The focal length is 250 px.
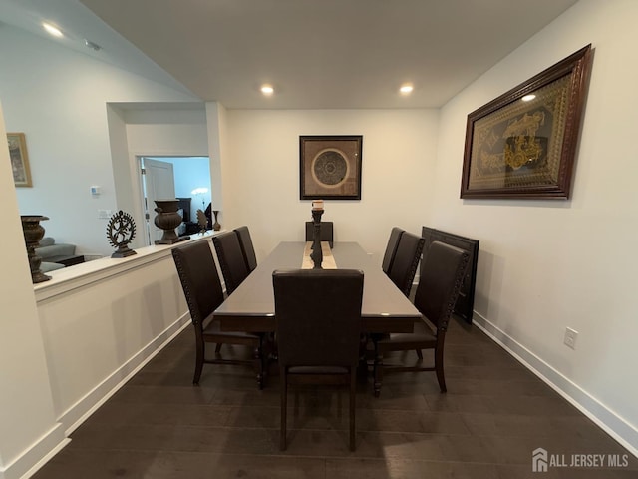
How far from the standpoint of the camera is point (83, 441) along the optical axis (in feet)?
4.37

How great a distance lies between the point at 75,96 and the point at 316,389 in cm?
464

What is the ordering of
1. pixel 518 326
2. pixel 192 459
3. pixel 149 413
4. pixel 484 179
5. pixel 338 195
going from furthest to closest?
pixel 338 195, pixel 484 179, pixel 518 326, pixel 149 413, pixel 192 459

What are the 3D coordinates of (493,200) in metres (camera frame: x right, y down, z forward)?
(1.60, -0.36, 2.33)

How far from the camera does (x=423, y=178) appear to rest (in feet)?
11.6

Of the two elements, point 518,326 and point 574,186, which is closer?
point 574,186

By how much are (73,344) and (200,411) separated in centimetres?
83

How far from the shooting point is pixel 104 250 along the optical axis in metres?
3.75

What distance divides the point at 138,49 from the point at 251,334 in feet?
8.17

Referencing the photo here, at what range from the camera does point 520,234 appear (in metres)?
2.02

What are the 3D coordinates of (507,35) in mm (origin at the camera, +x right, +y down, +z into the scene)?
(1393, -1504, 1871)

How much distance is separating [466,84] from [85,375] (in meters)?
4.03

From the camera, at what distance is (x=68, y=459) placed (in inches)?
48.8

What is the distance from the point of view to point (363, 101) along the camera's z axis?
10.3 feet

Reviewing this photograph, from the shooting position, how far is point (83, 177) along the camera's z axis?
3.55 meters

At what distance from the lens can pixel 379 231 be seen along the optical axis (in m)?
3.67

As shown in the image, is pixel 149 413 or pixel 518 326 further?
pixel 518 326

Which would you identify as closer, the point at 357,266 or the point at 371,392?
the point at 371,392

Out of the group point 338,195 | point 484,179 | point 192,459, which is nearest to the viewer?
point 192,459

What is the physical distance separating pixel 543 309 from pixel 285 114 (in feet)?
11.2

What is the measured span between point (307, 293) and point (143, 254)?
5.22ft

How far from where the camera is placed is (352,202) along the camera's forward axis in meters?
3.61

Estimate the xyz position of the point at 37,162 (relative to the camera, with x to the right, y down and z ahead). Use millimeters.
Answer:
(-3909, -1072, 3521)
